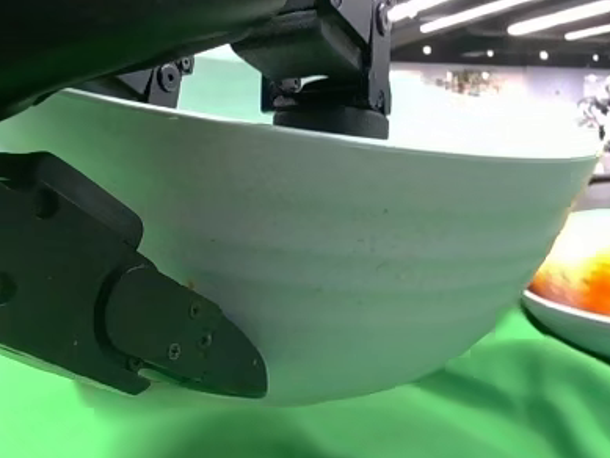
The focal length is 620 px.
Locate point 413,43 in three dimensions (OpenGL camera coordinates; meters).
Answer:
(1.073, 1.846, -5.982)

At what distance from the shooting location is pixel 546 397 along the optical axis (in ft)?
0.83

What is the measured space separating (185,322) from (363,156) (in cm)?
5.1

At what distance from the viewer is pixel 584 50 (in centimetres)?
589.3

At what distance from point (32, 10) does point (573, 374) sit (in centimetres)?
25.4

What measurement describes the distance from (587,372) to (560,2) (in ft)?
20.79

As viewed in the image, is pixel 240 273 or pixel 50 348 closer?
pixel 50 348

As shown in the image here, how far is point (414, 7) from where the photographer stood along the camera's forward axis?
570.7 cm

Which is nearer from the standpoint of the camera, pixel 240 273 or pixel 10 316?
pixel 10 316

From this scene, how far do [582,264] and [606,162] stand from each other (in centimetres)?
177.0

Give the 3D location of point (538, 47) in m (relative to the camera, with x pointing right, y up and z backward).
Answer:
(2.282, 1.769, -5.864)

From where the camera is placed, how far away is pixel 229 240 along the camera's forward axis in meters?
0.14

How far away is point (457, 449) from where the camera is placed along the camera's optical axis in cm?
22.7

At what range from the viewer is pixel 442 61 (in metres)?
5.99

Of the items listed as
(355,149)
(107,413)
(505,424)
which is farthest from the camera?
(107,413)

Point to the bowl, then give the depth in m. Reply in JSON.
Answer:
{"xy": [373, 261], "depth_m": 0.147}

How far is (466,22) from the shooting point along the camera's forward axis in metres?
5.84

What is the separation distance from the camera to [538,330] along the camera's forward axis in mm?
333
